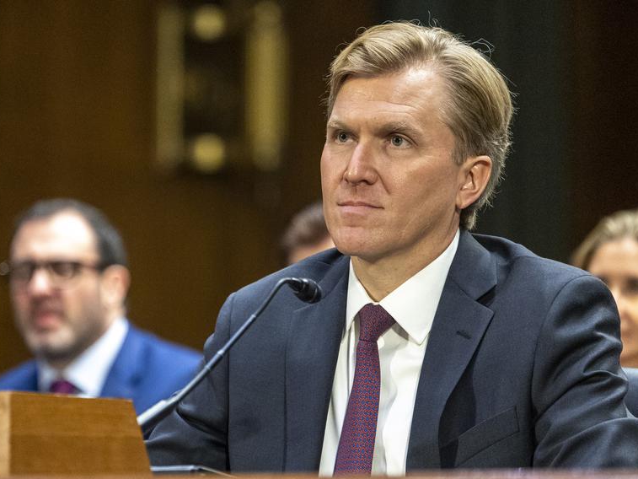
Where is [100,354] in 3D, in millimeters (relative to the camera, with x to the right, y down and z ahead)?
(-883, 465, 9640)

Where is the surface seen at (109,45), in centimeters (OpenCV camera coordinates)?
(-112, -103, 1268)

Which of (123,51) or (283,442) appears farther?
(123,51)

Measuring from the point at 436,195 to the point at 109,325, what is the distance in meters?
5.16

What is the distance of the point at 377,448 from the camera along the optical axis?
452 centimetres

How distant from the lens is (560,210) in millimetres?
9993

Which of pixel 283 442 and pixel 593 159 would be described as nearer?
pixel 283 442

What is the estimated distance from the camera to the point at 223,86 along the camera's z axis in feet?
42.7

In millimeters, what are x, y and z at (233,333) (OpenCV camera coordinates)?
(-175, 193, 4902)

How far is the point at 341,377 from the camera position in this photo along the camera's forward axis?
15.6ft

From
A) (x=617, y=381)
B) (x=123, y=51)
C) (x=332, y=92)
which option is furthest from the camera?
(x=123, y=51)

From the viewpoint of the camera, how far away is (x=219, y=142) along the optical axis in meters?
12.9

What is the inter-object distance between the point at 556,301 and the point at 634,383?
429mm

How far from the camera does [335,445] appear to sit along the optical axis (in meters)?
4.61

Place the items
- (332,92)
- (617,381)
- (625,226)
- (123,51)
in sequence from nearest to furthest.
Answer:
(617,381) → (332,92) → (625,226) → (123,51)

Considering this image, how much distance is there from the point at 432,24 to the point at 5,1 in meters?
3.86

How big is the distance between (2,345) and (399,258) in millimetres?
7956

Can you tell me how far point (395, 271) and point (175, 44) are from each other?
8.04 m

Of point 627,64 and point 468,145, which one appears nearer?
point 468,145

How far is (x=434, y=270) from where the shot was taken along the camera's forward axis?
4.81 metres

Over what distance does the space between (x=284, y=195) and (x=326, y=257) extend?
7.49 metres

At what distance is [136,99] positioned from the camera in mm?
12734

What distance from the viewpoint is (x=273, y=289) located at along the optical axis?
452 cm
